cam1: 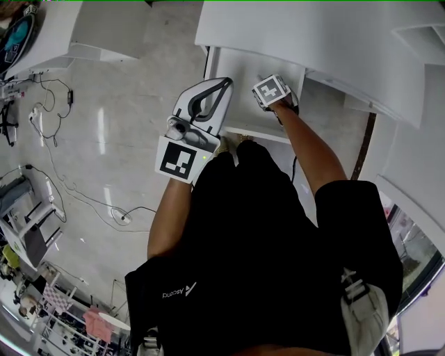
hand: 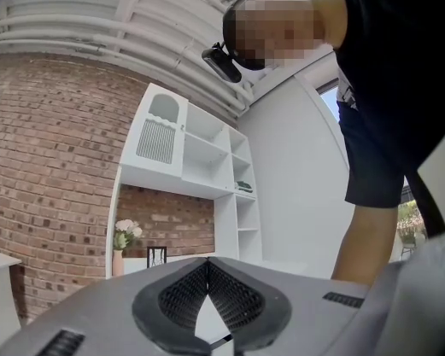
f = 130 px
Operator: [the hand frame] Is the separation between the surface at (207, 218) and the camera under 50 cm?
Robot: No
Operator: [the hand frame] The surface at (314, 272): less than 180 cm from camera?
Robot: Yes
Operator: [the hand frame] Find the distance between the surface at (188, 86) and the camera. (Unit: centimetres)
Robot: 138.8 cm
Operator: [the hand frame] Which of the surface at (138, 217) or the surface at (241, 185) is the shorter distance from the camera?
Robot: The surface at (138, 217)
